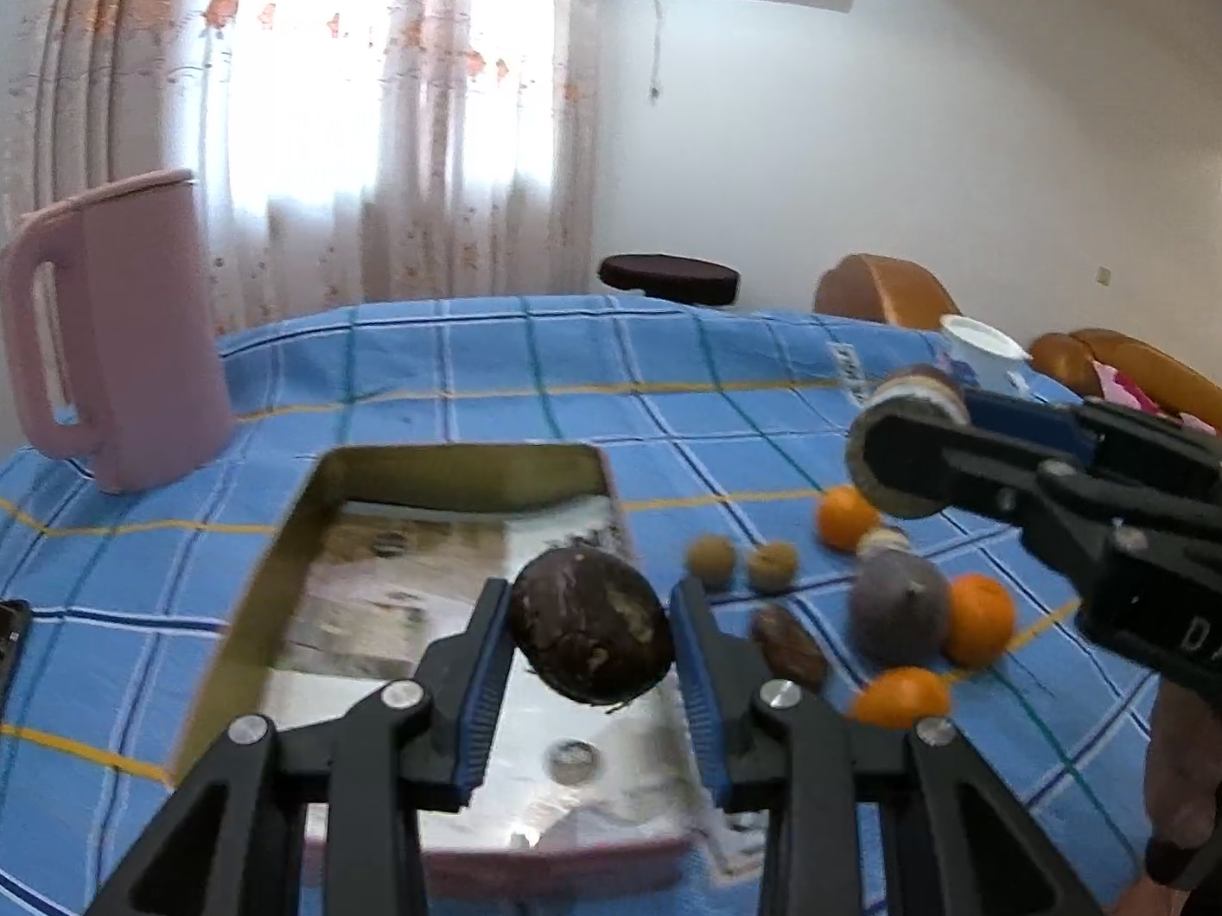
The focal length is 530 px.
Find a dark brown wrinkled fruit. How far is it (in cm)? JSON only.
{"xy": [590, 625], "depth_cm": 9.9}
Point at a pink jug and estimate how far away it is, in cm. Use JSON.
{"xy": [143, 367], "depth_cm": 25.3}
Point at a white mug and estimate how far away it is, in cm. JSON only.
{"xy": [994, 355], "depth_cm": 39.4}
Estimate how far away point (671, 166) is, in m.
2.289
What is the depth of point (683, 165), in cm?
227.3
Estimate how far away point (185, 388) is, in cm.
28.8
